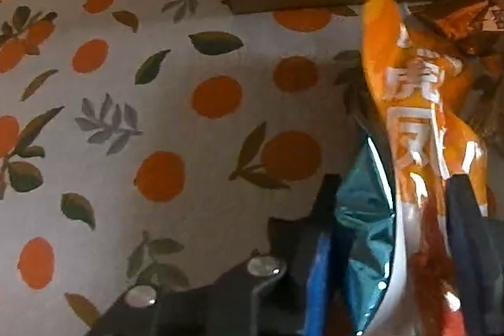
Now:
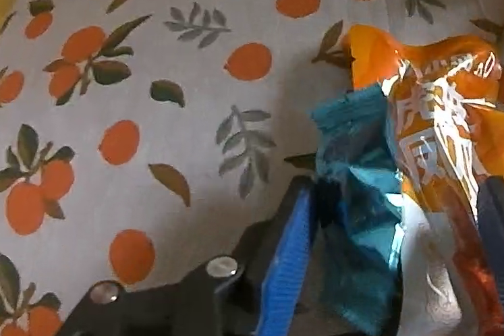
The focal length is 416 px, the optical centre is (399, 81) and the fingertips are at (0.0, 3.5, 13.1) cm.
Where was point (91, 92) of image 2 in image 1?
[7, 199]
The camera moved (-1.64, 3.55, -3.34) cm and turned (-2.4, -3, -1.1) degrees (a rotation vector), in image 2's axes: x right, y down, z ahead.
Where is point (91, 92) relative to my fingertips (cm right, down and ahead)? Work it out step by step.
In image 1: (7, 199)
Lens distortion: too large to triangulate
Depth by eye ≈ 14.9 cm
Right of the camera ≈ -13.9 cm
Down from the camera ≈ 0.5 cm
From the fingertips = (right, down, depth) − fingertips = (-13.9, 0.5, 14.9) − (0.0, 3.5, 13.1) = (-13.9, -3.0, 1.8) cm
If I closed now, would that point be between the fingertips? no
